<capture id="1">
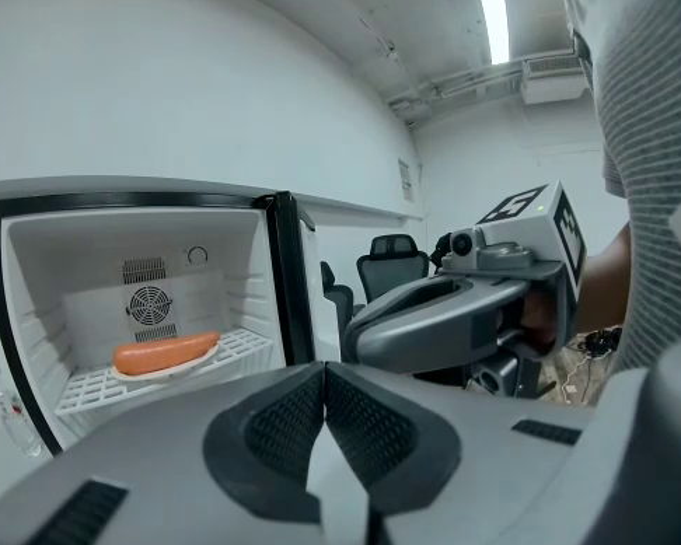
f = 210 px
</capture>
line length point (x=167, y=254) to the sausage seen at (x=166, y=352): 0.226 metres
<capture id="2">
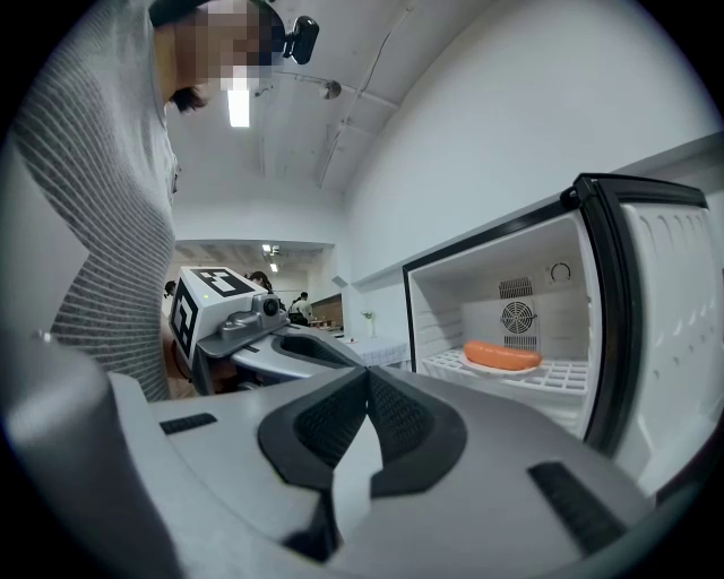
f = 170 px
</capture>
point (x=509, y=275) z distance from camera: 0.368 metres
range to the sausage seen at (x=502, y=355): 0.253 metres
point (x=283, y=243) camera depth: 2.323 metres
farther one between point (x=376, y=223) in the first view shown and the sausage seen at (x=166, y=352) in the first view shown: point (x=376, y=223) in the first view shown
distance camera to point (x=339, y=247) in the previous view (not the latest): 1.478 metres
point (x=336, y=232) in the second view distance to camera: 2.563 metres
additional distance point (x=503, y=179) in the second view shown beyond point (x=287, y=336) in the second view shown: 0.444 metres
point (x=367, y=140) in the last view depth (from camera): 1.695 metres
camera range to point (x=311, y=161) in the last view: 2.100 metres
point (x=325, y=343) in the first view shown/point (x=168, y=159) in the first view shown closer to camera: point (x=325, y=343) in the first view shown
